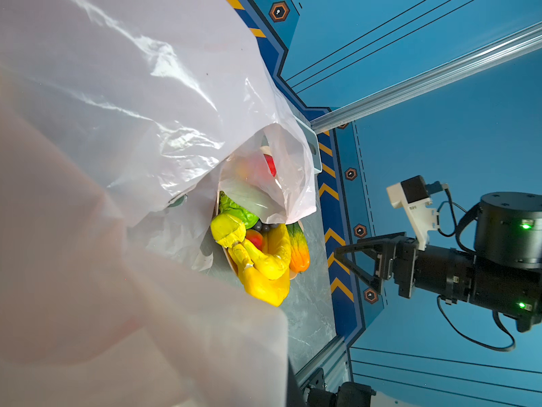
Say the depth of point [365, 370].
Roughly 74.1 cm.
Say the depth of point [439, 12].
Roughly 54.5 cm.
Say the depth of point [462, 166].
Roughly 67.5 cm.
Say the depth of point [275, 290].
Roughly 31.2 cm.
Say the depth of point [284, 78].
Roughly 69.6 cm.
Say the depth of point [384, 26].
Roughly 56.5 cm.
